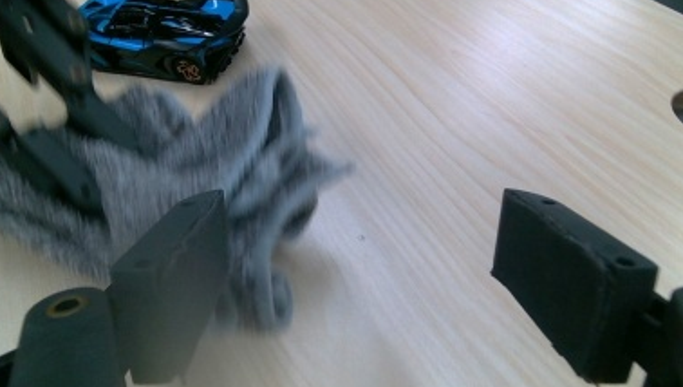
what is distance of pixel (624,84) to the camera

26.8 centimeters

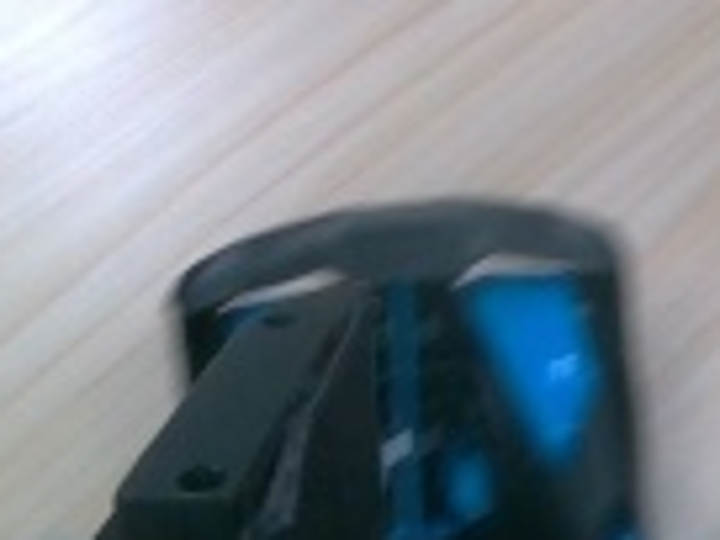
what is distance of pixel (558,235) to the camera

17.7 centimeters

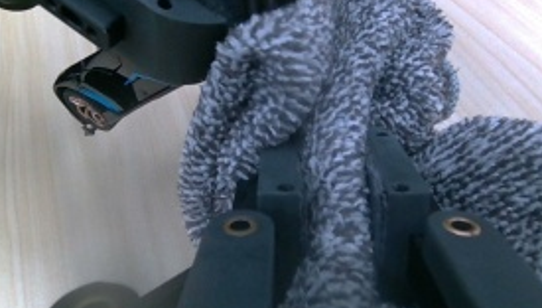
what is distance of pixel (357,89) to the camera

9.1 centimeters

